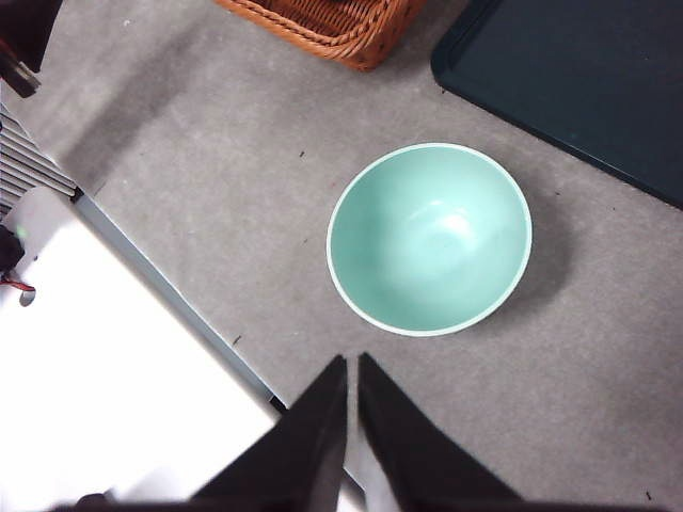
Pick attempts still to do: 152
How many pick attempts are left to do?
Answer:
152 attempts
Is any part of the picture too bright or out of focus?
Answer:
Yes, the lower left is washed out to white, and the dark shapes at the bottom edge are blurry.
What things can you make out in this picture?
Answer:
a mint green bowl, part of a wicker basket, a dark tray, a white panel and dark gripper fingers
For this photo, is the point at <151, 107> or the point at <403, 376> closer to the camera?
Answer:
The point at <403, 376>.
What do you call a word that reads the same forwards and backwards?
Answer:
a palindrome
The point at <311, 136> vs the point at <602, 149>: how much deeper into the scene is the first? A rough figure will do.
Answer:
0.09 m.
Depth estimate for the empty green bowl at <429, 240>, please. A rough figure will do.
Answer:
0.34 m.
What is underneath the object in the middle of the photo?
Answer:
a grey, mottled surface
